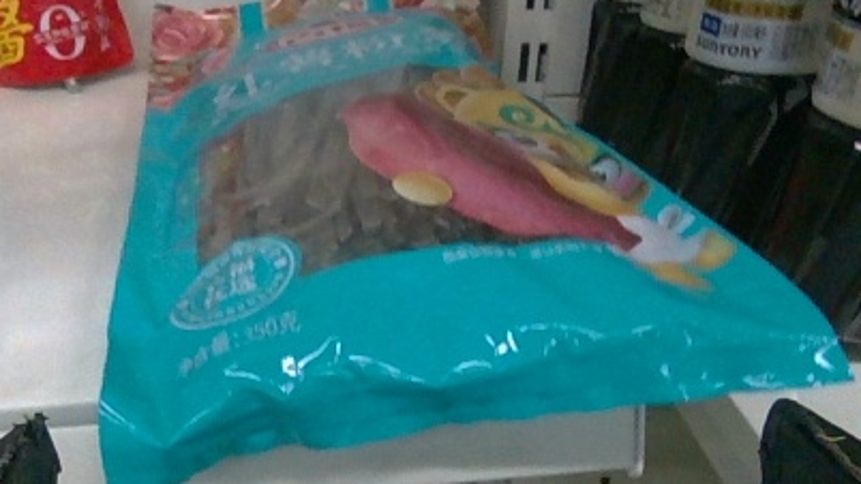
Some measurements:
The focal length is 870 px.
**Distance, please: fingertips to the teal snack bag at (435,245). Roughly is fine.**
Approx. 6 inches

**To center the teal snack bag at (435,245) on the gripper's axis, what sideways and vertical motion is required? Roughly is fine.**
Right: 1 inch, down: 2 inches

